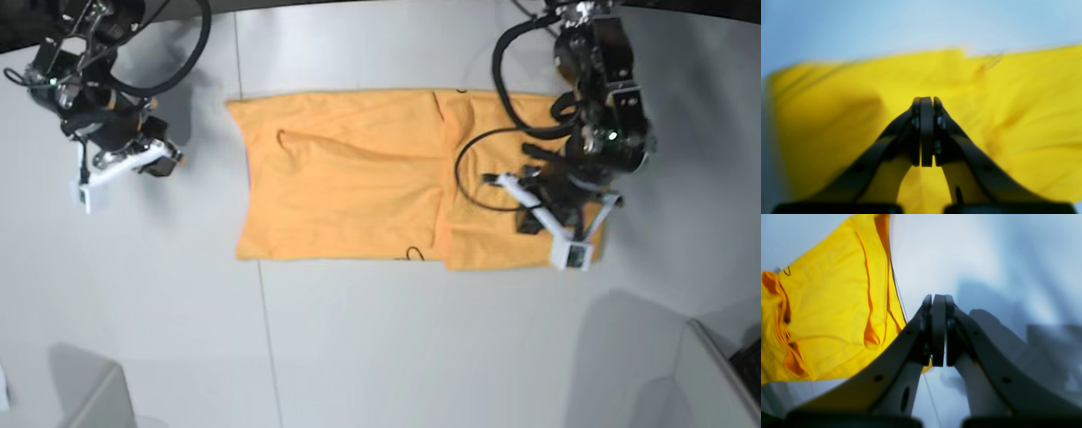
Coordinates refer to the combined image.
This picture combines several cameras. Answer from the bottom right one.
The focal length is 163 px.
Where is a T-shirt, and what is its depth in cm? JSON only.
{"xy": [825, 312], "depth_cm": 25.1}
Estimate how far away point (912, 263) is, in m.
0.187
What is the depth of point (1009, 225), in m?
0.145
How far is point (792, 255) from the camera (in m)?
0.268
